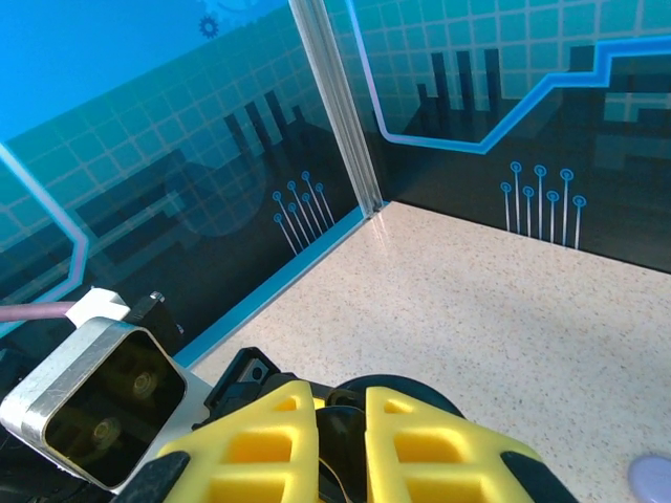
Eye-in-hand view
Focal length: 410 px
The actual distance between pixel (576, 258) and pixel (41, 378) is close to 25.7 inches.
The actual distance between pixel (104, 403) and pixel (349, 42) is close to 28.0 inches.
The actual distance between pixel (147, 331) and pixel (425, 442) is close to 4.1 inches.
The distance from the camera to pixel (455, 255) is 27.1 inches.
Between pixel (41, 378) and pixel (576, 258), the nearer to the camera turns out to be pixel (41, 378).
